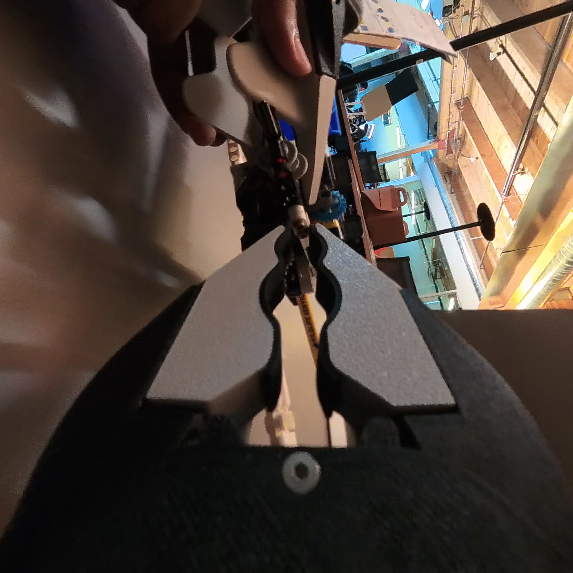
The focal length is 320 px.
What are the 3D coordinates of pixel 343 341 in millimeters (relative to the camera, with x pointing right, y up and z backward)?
(14, -13, -78)

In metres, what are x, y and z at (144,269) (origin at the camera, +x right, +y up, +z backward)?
(-0.075, 0.011, -0.173)

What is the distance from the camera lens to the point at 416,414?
64mm

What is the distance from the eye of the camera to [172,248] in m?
0.197

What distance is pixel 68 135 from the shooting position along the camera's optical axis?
0.460ft

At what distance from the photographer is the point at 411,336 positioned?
7.9 centimetres

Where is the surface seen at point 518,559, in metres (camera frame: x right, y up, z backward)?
(0.031, -0.035, -0.044)

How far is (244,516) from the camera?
4.9 centimetres

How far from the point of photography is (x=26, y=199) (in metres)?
0.121

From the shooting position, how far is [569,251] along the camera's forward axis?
3.115 m

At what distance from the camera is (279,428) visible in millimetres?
254

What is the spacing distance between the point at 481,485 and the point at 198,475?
0.143 feet

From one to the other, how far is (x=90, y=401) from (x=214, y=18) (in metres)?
0.173

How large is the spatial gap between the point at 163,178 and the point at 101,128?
0.147ft

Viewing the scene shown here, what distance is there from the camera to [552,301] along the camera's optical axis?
4.775m

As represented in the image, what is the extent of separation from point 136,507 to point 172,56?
0.630 feet
